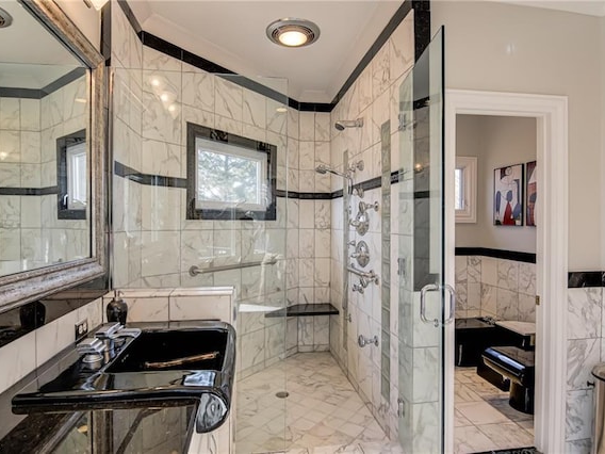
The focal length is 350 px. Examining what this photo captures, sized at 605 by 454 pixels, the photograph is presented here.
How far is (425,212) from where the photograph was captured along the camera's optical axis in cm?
175

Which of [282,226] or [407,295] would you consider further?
[282,226]

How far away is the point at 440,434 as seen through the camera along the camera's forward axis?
5.58 feet

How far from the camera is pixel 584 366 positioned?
2.14 meters

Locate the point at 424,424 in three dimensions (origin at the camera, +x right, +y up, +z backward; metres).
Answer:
(0.64, -1.04, -1.85)

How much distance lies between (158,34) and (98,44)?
102 centimetres

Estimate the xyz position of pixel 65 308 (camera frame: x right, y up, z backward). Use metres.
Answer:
(-0.85, -0.29, -1.23)

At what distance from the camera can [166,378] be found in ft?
3.31

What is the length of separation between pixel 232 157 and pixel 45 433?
211 centimetres

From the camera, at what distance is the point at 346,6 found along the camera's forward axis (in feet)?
7.65

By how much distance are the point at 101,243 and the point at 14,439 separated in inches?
37.9

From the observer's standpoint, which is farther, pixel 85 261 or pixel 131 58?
pixel 131 58

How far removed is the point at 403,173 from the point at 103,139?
1580 millimetres

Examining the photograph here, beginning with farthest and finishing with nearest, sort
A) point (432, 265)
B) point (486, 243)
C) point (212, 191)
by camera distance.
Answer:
point (486, 243) > point (212, 191) > point (432, 265)

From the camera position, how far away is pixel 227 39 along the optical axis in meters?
2.73

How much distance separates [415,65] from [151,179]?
178 centimetres

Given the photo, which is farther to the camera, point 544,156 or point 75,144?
point 544,156

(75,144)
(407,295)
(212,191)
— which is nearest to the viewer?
(75,144)

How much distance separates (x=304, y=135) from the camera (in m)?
3.87

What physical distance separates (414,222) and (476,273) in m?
2.41

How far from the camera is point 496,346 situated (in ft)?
10.1

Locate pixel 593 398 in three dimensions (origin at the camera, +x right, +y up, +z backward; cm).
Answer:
(173, -102, -210)

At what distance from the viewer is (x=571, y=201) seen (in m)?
2.12
